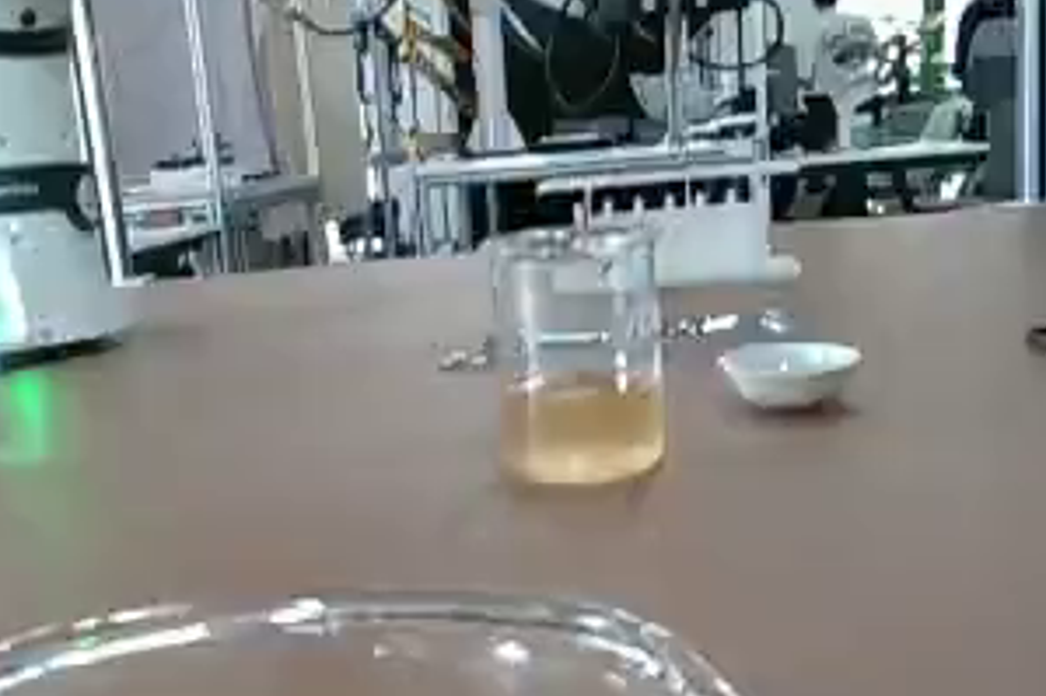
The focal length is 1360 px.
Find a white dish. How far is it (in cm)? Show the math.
Position in the image: (781, 375)
Opposite edges: (729, 377), (844, 377)
Apparent size = 844 - 729 = 115 px
True size ≈ 5.5 cm
Distance = focal length · true size / apparent size = 1360 · 5.5 / 115 = 65.0 cm
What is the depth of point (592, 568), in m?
0.461
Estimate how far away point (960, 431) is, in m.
0.600
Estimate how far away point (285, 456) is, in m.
0.666
